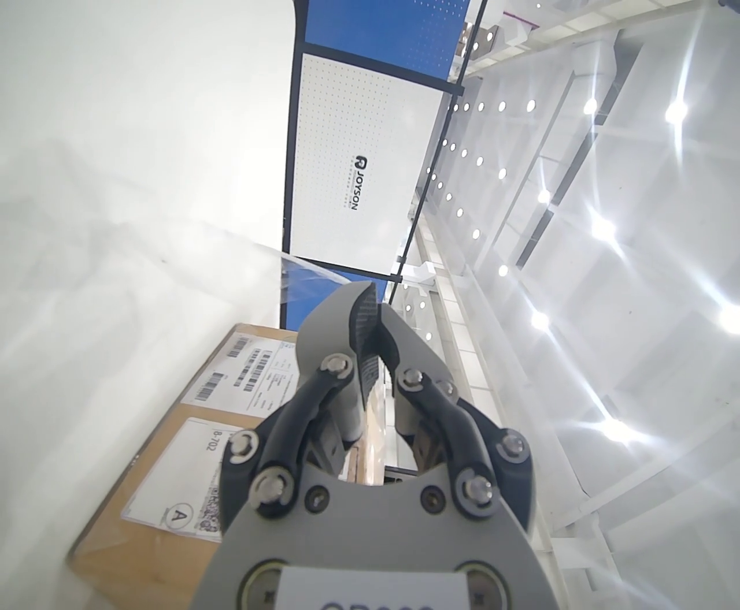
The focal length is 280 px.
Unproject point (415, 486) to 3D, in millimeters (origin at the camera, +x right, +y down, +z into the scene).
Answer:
(9, 41, 61)

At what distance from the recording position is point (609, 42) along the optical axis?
4.004m

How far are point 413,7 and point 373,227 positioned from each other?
54.60 inches

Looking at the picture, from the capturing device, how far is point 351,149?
6.492 ft

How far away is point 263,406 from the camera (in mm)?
231

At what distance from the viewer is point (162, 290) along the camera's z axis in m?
0.183

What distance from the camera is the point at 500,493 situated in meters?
0.063

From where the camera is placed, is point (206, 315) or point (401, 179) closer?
point (206, 315)

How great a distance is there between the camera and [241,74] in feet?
0.724

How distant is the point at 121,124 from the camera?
12.5 cm

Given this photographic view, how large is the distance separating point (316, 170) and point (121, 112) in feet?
7.142

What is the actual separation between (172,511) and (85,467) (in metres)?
0.053

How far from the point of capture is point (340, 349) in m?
0.098

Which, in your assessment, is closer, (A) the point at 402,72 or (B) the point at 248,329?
(B) the point at 248,329

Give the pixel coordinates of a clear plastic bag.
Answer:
(115, 260)

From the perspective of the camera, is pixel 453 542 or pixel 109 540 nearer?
pixel 453 542

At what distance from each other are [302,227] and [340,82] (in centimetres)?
105.6

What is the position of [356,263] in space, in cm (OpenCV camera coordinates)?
(-18.6, -38.0, 250.5)
